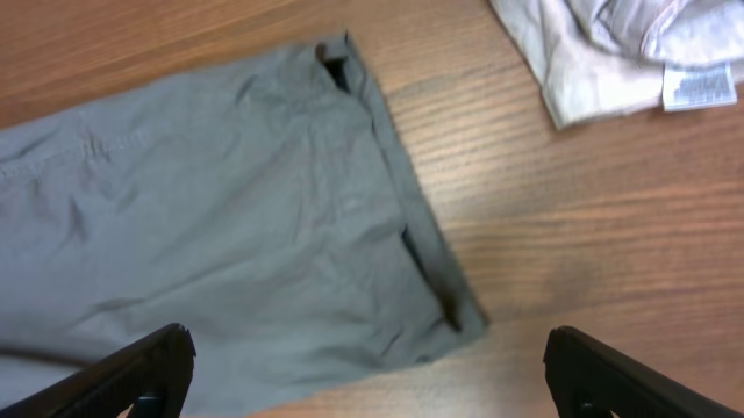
How far ahead of the fingertips, along the gripper's axis, is the small tag at (x=699, y=87)? A rough figure will do. Answer in a sentence.
The approach depth from the fingertips to the small tag at (x=699, y=87) is about 18 cm.

Along the approach direction, how far is the beige garment at (x=598, y=44) past the fingertips? A rough figure will do. Answer in a sentence.
Ignoring sideways offset, the beige garment at (x=598, y=44) is ahead of the fingertips along the tool axis by 20 cm.

How far must the end effector move forward until its tips are level with the grey shorts at (x=215, y=210)? A rough figure will do. Answer in a sentence.
For the fingertips to be even with the grey shorts at (x=215, y=210), the arm must advance 25 cm.

